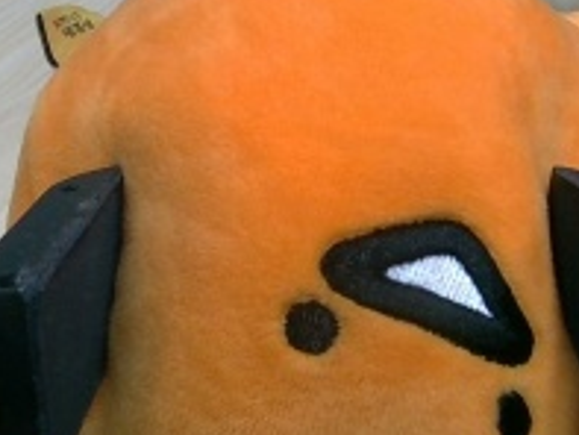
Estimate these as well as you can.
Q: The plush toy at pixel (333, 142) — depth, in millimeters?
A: 79 mm
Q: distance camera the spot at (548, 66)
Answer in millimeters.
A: 93 mm
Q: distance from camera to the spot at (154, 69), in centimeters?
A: 8.7 cm
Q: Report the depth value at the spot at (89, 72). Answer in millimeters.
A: 97 mm
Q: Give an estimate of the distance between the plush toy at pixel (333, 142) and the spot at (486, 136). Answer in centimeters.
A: 2.0 cm
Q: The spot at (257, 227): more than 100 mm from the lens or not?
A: no
